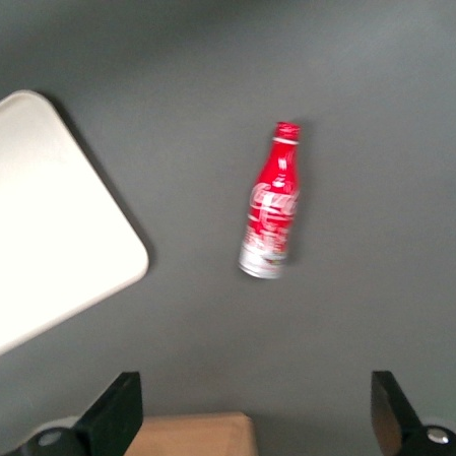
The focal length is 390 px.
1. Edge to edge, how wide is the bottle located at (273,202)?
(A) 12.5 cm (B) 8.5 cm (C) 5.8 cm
C
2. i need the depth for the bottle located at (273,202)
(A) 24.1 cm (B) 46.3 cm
B
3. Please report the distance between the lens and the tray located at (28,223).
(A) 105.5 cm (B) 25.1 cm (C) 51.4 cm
C
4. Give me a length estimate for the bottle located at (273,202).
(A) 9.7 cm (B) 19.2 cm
B
